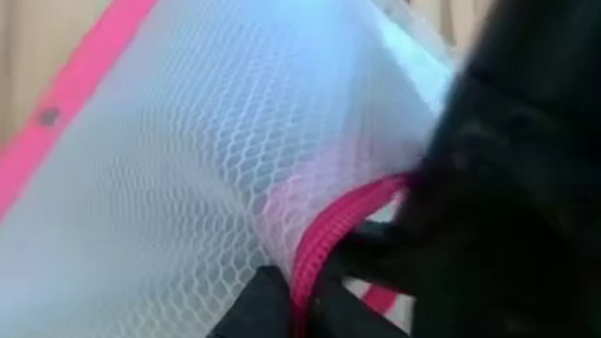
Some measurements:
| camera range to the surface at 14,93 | 289 mm |
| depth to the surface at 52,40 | 302 mm |
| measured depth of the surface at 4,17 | 294 mm |
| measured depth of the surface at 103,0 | 315 mm |
